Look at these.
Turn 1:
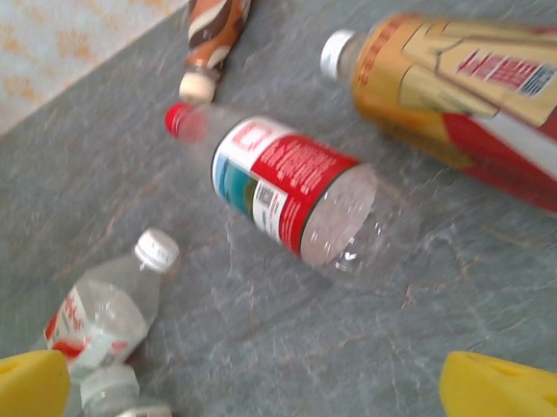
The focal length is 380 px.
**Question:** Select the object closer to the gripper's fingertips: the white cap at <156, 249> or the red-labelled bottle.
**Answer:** The red-labelled bottle.

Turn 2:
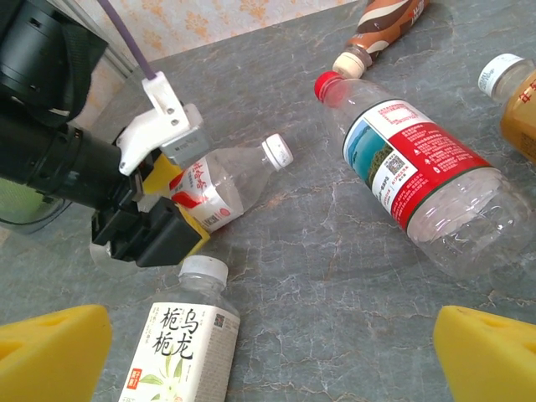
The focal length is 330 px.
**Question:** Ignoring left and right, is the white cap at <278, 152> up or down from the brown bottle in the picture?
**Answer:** Down.

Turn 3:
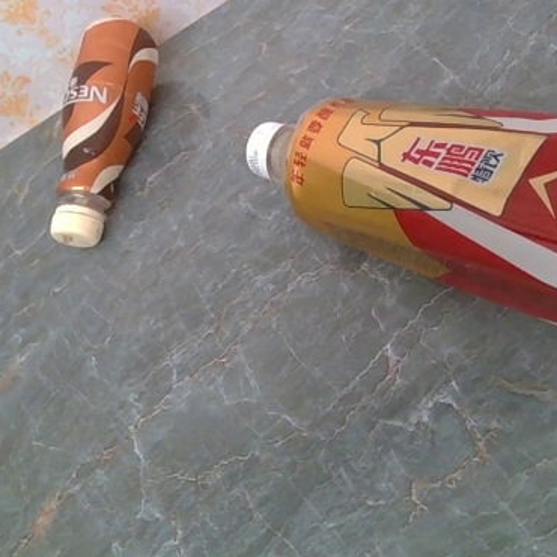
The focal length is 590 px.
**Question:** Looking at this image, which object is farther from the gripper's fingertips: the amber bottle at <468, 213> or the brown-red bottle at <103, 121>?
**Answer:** The brown-red bottle.

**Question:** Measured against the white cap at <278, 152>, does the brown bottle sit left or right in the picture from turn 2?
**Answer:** Right.

